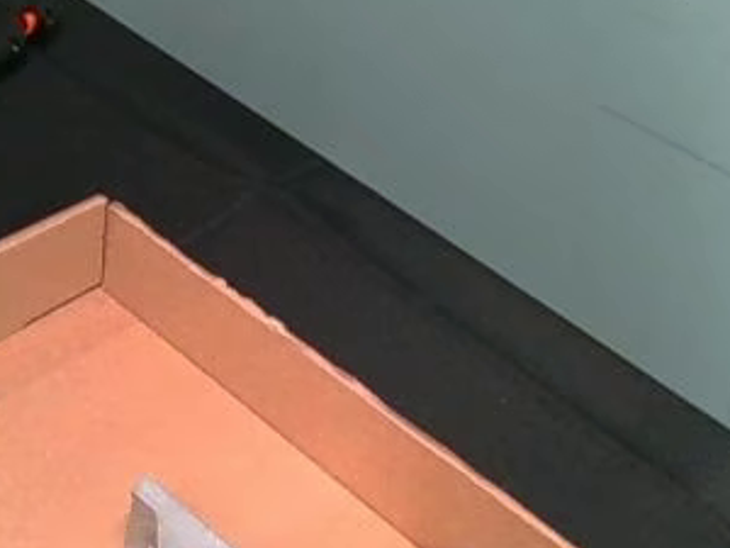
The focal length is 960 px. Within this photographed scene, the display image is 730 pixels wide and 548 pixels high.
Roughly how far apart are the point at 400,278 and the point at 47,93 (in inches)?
7.44

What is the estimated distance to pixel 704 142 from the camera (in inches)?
24.89

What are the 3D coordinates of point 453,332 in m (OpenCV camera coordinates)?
(0.033, 0.023, 0.383)

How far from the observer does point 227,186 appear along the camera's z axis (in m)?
0.417

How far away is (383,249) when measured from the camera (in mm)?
410

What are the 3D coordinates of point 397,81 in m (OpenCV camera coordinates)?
(0.023, -0.149, 0.760)

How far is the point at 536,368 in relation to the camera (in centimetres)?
37.9

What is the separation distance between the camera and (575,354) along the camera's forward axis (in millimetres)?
390

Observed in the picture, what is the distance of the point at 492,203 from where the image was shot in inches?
29.64

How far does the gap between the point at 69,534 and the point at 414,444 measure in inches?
4.11

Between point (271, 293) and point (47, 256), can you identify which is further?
point (271, 293)

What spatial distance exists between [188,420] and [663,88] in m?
0.433

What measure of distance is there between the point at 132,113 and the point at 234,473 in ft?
0.682

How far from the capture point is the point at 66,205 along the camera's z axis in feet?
1.255

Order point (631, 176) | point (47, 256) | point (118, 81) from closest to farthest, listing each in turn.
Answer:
point (47, 256) < point (118, 81) < point (631, 176)

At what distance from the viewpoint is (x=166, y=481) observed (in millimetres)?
293

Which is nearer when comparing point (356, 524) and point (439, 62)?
point (356, 524)

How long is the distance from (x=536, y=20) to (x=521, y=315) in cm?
32.9

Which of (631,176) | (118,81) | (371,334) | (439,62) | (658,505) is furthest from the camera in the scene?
(439,62)

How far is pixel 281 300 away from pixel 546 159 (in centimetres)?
38.1

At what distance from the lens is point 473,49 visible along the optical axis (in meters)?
0.708

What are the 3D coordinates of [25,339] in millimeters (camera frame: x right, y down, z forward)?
(-118, 23, 321)

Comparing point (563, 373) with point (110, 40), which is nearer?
point (563, 373)
